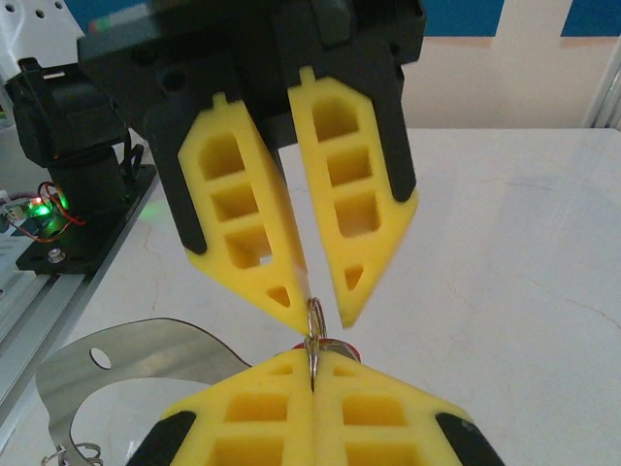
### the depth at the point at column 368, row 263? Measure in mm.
95

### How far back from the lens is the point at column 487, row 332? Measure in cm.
28.1

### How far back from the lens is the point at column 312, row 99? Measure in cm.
9.1

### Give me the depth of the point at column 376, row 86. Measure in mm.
91

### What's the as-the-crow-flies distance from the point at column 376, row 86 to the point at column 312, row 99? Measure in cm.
1.6

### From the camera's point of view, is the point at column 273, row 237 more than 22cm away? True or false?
false

